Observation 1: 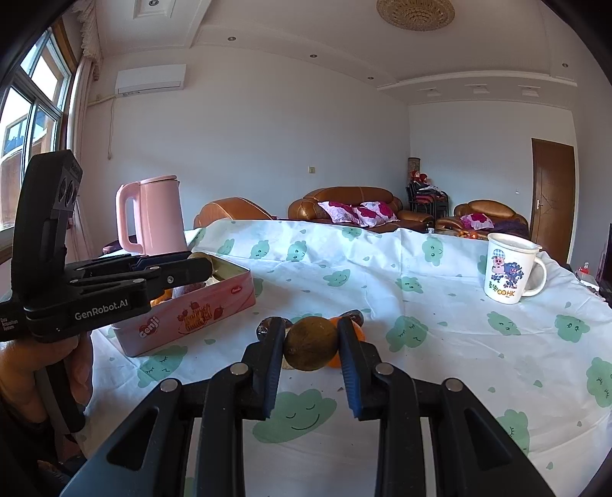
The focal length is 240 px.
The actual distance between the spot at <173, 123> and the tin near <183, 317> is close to two hundred sixty-one centimetres.
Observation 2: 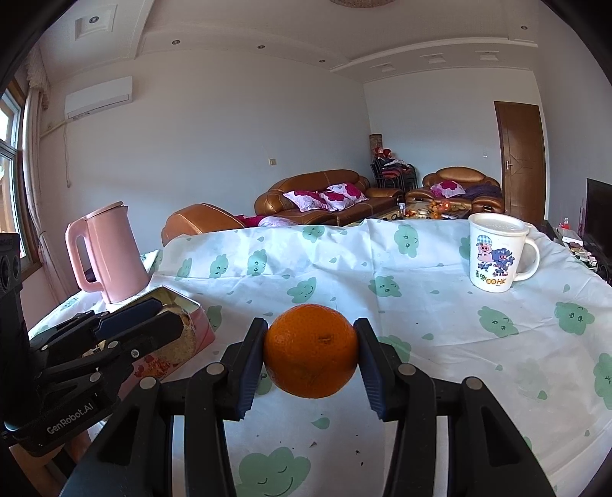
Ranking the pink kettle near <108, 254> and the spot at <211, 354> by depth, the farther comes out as the pink kettle near <108, 254>.
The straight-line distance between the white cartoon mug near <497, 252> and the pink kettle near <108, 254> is seventy centimetres.
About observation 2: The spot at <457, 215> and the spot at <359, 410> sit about two hundred seventeen centimetres from each other.
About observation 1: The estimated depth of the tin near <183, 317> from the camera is twenty-four centimetres.
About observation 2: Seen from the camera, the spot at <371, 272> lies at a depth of thirty-eight centimetres.
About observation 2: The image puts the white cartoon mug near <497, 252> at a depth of twenty-three centimetres.
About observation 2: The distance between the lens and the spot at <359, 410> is sixteen centimetres.
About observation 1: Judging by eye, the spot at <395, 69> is two hundred fifty-seven centimetres from the camera.
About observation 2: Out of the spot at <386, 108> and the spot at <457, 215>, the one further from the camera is the spot at <386, 108>.
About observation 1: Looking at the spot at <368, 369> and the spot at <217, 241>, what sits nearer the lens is the spot at <368, 369>.
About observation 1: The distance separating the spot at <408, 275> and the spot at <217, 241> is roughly forty-six centimetres.
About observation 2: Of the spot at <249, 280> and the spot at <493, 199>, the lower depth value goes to the spot at <249, 280>.
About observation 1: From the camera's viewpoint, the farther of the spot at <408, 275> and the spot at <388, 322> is the spot at <408, 275>.
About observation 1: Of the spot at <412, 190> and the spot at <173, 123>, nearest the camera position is the spot at <173, 123>.
